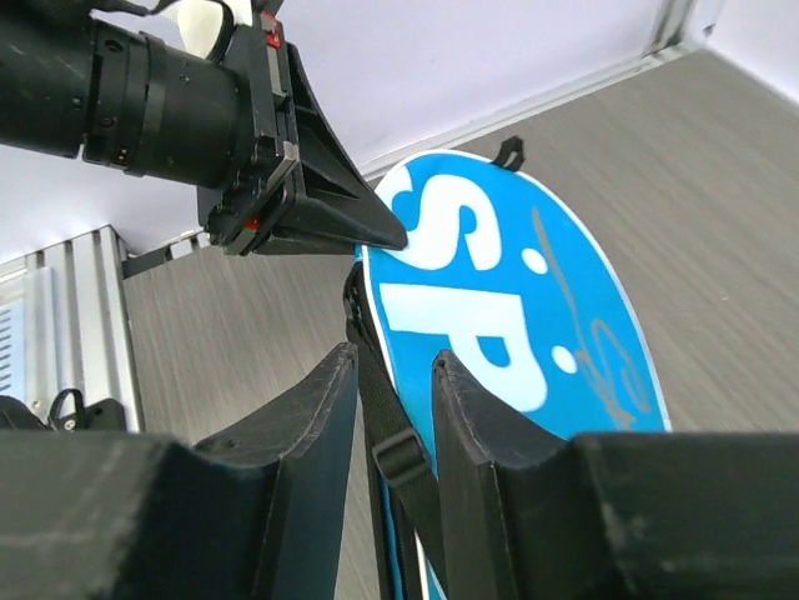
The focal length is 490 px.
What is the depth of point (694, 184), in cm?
46.6
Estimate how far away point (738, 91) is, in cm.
53.0
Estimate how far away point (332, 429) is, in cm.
9.5
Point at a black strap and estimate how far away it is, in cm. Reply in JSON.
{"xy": [401, 456], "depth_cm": 20.9}
